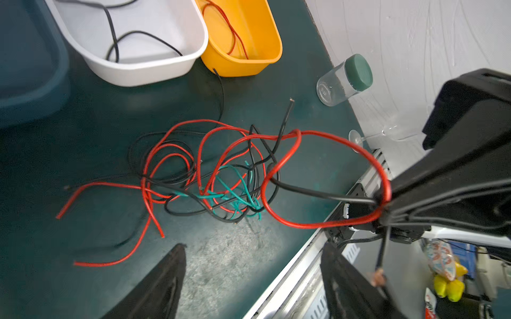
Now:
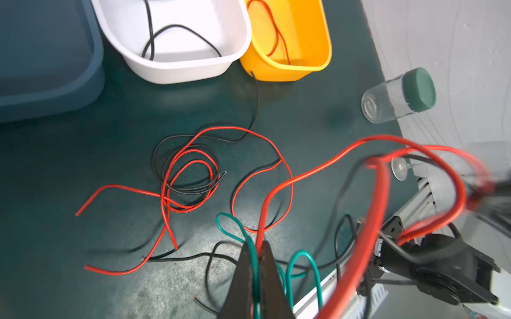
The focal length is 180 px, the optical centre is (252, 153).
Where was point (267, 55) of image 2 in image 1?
[227, 53]
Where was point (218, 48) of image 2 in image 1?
[179, 50]
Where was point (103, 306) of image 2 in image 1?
[97, 300]
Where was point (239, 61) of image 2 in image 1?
[201, 59]
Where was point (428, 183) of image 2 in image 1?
[381, 152]
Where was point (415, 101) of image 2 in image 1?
[357, 82]
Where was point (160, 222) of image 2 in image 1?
[144, 215]
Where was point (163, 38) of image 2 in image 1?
[126, 43]
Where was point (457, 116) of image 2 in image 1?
[393, 92]
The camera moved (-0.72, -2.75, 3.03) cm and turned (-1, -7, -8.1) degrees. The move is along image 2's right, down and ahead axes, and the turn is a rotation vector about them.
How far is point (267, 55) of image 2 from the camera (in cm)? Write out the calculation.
Same point in image 1: (227, 53)
Lens distortion: small, but non-square pixels can throw off triangulation
Estimated depth ≈ 32.6 cm
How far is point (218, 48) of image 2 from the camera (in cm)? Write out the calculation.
Same point in image 1: (179, 50)
Lens distortion: small, but non-square pixels can throw off triangulation
Estimated depth ≈ 28.1 cm
